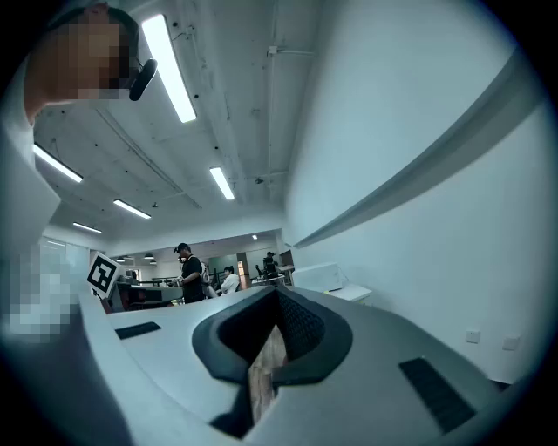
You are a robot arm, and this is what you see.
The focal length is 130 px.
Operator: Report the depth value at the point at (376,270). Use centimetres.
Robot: 104.0 centimetres.
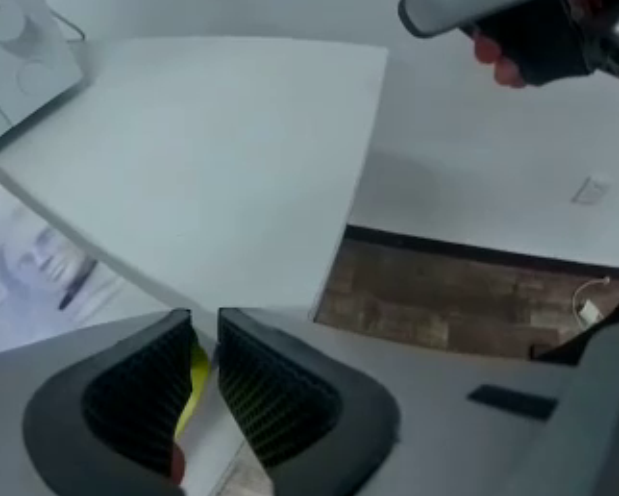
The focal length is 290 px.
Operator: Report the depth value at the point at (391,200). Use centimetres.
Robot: 87.9 centimetres.
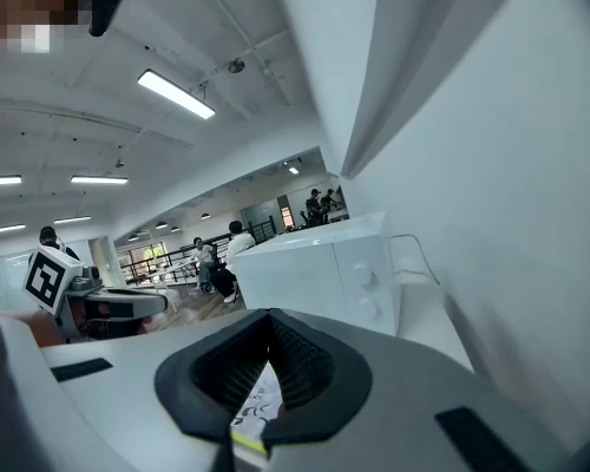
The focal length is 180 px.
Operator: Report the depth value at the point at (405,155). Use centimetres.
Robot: 75.9 centimetres.
